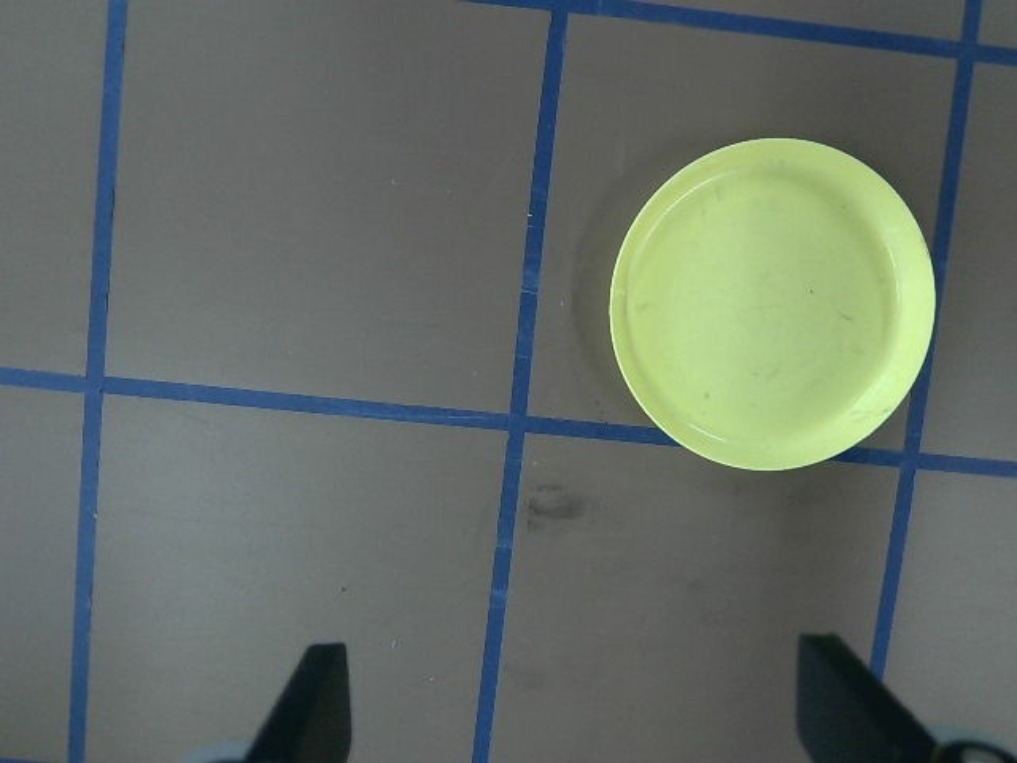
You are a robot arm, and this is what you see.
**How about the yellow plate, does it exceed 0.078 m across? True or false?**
true

